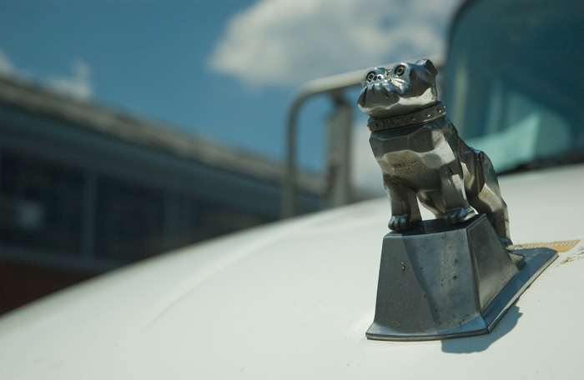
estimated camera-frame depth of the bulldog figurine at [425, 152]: 18.5 inches
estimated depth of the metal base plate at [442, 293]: 18.6 inches
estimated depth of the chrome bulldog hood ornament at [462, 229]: 18.8 inches
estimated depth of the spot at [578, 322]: 17.7 inches
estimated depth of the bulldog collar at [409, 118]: 18.3 inches
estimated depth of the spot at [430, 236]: 19.1 inches
